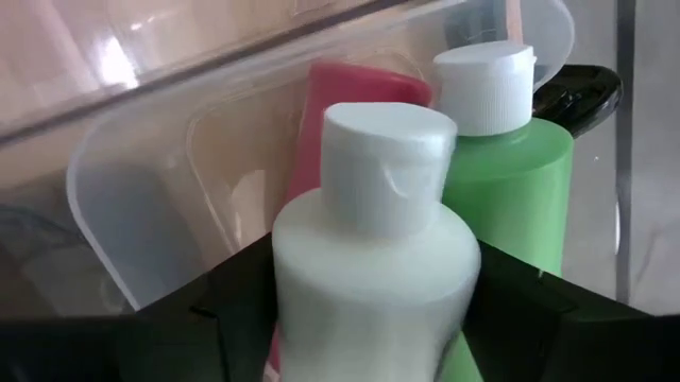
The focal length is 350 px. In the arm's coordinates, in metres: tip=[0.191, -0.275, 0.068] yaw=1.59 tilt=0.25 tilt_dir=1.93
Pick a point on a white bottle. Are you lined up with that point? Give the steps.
White bottle: pixel (371, 264)
Where the gripper would land: (372, 246)
Gap right in the image: about -0.013 m
Gap up in the image: about 0.013 m, ignoring height (the point only appears below the landing spot because of the viewpoint)
Image right, in the arm's axes = (cos(yaw), sin(yaw)) = (cos(1.59), sin(1.59)) = (-0.019, 1.000)
Image up, in the arm's axes = (-sin(yaw), cos(yaw)) = (-1.000, -0.019)
Move = gap right * image right + gap up * image up = -0.013 * (-0.019, 1.000) + 0.013 * (-1.000, -0.019) = (-0.013, -0.013) m
New position = tip + move = (0.191, -0.275) + (-0.013, -0.013) = (0.178, -0.288) m
Distance to move = sqrt((-0.013)^2 + (-0.013)^2) = 0.018 m
Lined up (within 0.02 m)? 0.018 < 0.02, so yes
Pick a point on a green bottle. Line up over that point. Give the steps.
Green bottle: pixel (510, 169)
Where the gripper would land: (372, 246)
Gap right in the image: about 0.034 m
Gap up in the image: about 0.026 m
Image right, in the arm's axes = (cos(yaw), sin(yaw)) = (cos(1.59), sin(1.59)) = (-0.019, 1.000)
Image up, in the arm's axes = (-sin(yaw), cos(yaw)) = (-1.000, -0.019)
Move = gap right * image right + gap up * image up = 0.034 * (-0.019, 1.000) + 0.026 * (-1.000, -0.019) = (-0.027, 0.034) m
New position = tip + move = (0.191, -0.275) + (-0.027, 0.034) = (0.164, -0.241) m
Distance to move = sqrt((-0.027)^2 + 0.034^2) = 0.043 m
Already lined up (within 0.02 m)? 0.043 >= 0.02, so no
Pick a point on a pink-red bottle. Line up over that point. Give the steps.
Pink-red bottle: pixel (361, 90)
Where the gripper would land: (372, 246)
Gap right in the image: about 0.002 m
Gap up in the image: about 0.047 m
Image right, in the arm's axes = (cos(yaw), sin(yaw)) = (cos(1.59), sin(1.59)) = (-0.019, 1.000)
Image up, in the arm's axes = (-sin(yaw), cos(yaw)) = (-1.000, -0.019)
Move = gap right * image right + gap up * image up = 0.002 * (-0.019, 1.000) + 0.047 * (-1.000, -0.019) = (-0.047, 0.001) m
New position = tip + move = (0.191, -0.275) + (-0.047, 0.001) = (0.144, -0.274) m
Distance to move = sqrt((-0.047)^2 + 0.001^2) = 0.047 m
Already lined up (within 0.02 m)? 0.047 >= 0.02, so no
